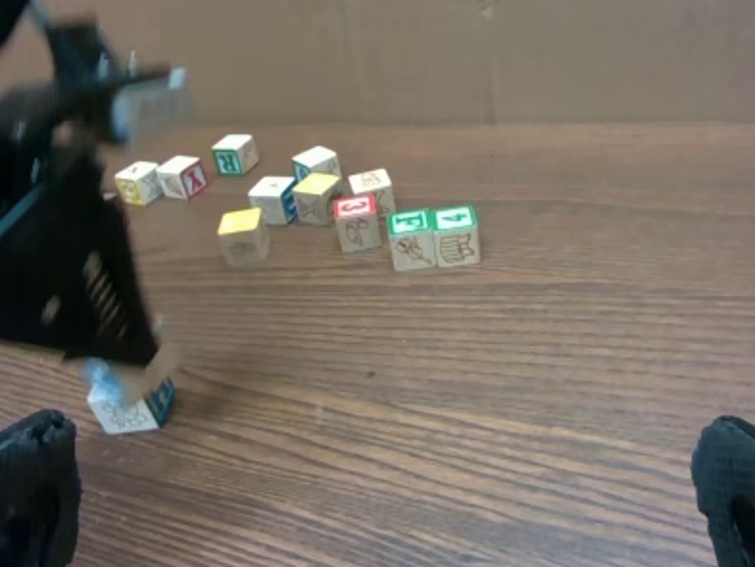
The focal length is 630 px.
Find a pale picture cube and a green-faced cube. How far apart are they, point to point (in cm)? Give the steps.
Pale picture cube: at (358, 227), depth ≈ 45.9 cm
Green-faced cube: at (456, 227), depth ≈ 41.9 cm
Gap across the image ≈ 6.8 cm
Depth gap = 45.9 − 41.9 = 4.0 cm
Total distance = √(gap across the image² + depth gap²) = √(6.8² + 4.0²) = 7.9 cm
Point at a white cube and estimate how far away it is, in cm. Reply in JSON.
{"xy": [141, 191], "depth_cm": 57.8}
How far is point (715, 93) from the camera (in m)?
0.56
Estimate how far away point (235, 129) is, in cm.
73.3
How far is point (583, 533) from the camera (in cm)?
25.7
